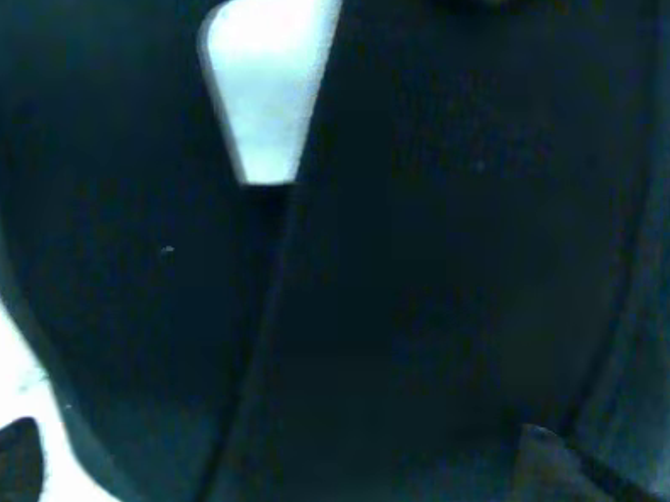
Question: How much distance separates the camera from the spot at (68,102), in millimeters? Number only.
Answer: 90

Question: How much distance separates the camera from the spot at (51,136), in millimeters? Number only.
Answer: 90

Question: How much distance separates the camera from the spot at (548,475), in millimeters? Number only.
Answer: 86

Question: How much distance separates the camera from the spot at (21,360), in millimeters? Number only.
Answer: 123

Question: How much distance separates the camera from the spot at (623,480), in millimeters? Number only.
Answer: 75

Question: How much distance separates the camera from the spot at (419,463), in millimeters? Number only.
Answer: 106

